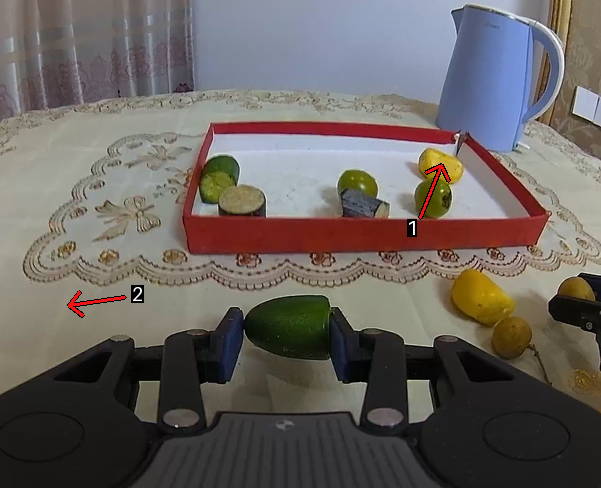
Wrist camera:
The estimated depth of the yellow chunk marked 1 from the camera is thirty-four centimetres.
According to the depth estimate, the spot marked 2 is nineteen centimetres from the camera.
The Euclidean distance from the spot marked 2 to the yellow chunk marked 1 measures thirty-six centimetres.
